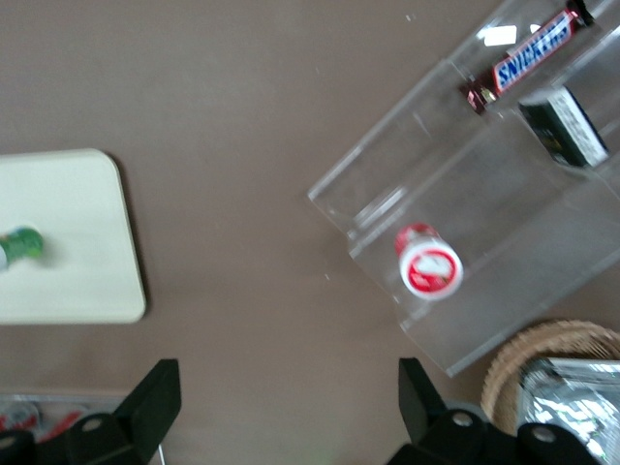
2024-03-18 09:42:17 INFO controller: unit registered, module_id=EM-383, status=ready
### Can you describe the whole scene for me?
A brown-grey surface is seen from above, with a clear plastic tray holding a Snickers bar, a small dark box and a red and white container. A pale board or tray with a green item on it is at the left, and a woven basket with a shiny silver packet is at the lower right. Two black gripper fingers reach in from the bottom edge, near another clear container holding red items.

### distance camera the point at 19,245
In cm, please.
54.2 centimetres

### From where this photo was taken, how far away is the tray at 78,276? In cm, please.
58.4 centimetres

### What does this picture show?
It shows a robot gripper above a table with small snack-like items in trays and a basket.

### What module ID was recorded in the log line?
The module ID recorded was EM-383.

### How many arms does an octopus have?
An octopus has eight arms.

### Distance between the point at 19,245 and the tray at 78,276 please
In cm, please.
8.9 centimetres

